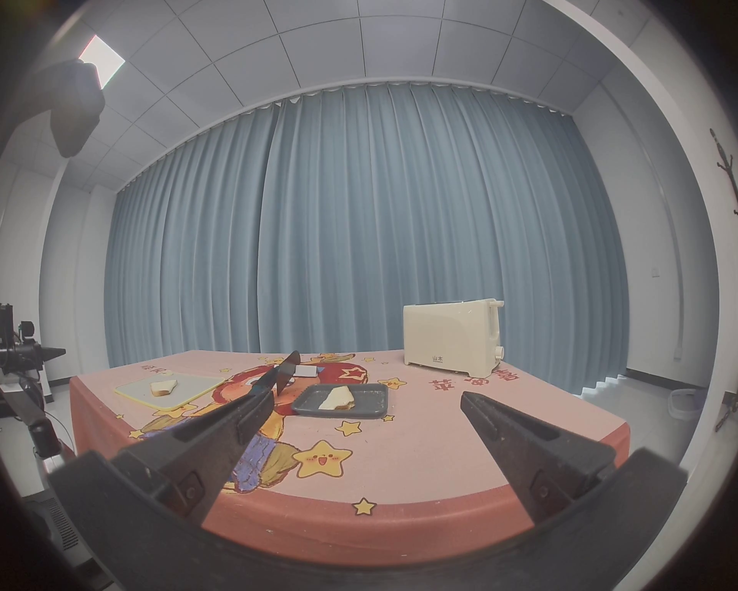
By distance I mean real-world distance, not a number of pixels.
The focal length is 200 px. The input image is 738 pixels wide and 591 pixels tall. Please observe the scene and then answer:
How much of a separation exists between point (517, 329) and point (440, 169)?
1.188 metres

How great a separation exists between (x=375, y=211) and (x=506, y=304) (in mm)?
1018

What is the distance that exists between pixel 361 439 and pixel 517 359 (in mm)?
1359

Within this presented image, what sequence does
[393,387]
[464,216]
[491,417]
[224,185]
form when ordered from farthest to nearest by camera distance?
[224,185] → [464,216] → [393,387] → [491,417]

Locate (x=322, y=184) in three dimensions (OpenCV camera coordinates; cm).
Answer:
(-31.8, -76.0, 123.5)

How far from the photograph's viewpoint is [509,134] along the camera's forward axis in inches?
45.17

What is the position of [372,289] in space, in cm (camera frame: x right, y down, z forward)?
(1.9, -3.9, 119.1)

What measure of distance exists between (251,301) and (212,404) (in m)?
1.072

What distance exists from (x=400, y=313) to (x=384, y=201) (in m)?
0.712

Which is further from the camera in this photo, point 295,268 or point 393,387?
point 295,268

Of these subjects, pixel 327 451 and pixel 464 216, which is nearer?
pixel 327 451

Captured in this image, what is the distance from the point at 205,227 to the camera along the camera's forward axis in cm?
131.0

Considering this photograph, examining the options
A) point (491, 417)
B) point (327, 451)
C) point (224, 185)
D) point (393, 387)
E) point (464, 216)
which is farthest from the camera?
point (224, 185)

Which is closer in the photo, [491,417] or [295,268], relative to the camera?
[491,417]

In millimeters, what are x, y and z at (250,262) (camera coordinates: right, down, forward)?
(-805, -228, 1229)

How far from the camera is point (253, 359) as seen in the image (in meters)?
0.616

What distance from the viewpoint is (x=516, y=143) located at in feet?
3.743

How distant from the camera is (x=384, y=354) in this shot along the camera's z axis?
641mm

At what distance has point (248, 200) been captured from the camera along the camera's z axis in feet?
4.121

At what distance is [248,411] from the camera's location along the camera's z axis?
0.069 meters

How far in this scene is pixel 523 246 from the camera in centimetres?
112.4

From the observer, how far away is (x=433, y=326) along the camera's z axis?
1.467ft

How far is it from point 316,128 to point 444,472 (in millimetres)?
1930
